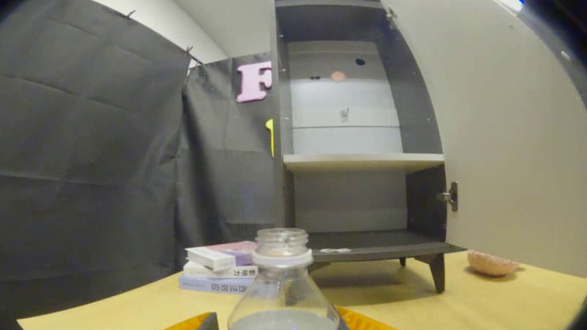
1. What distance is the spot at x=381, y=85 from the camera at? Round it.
32 inches
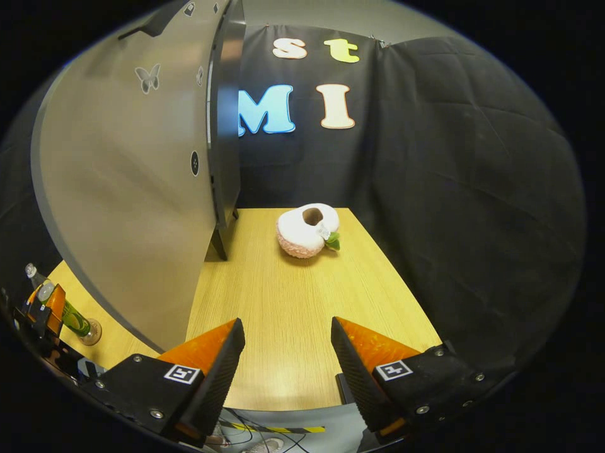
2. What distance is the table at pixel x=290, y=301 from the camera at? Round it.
15 inches
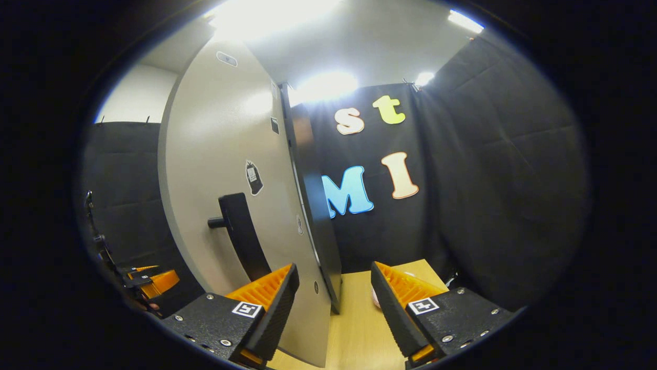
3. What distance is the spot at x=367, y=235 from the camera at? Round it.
36 inches
